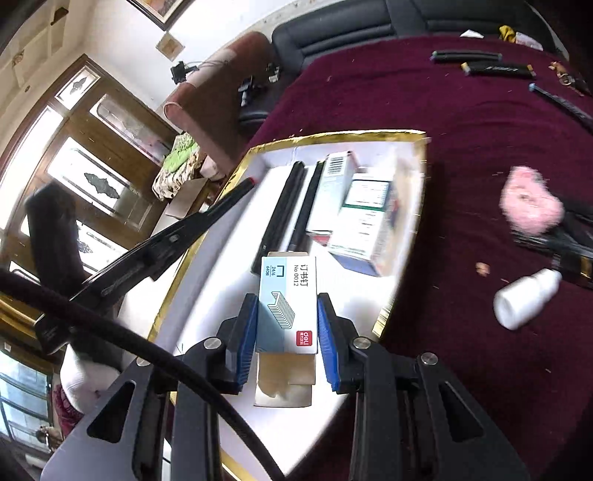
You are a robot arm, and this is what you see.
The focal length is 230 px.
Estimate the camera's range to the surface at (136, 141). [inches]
approx. 89.6in

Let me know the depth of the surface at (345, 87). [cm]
approx. 30.8cm

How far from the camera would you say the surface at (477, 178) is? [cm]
approx. 13.8cm

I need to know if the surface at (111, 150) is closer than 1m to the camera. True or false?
false

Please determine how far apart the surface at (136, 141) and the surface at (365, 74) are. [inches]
approx. 119.1in

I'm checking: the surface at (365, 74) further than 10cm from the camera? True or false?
true

